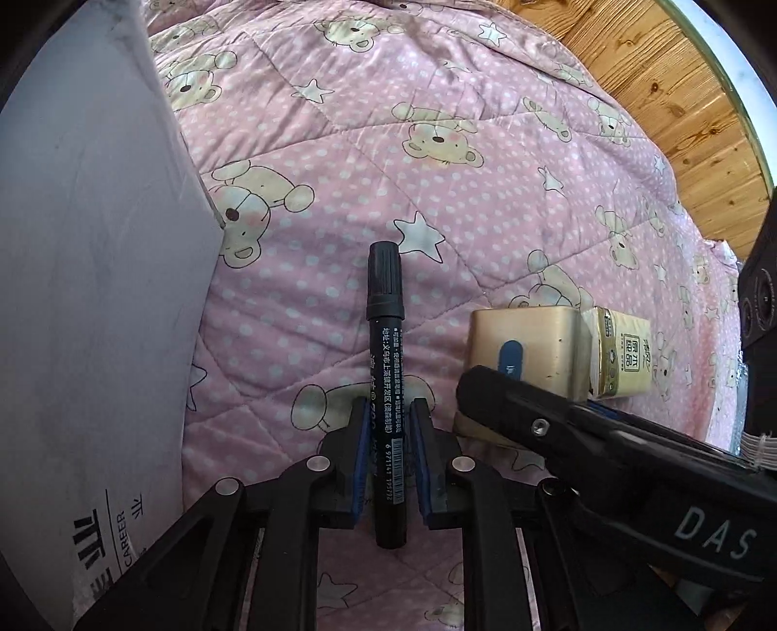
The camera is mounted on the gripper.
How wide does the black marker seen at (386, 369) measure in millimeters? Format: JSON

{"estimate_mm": 13}

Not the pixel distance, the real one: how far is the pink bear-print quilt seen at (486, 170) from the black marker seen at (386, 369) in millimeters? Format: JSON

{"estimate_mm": 139}

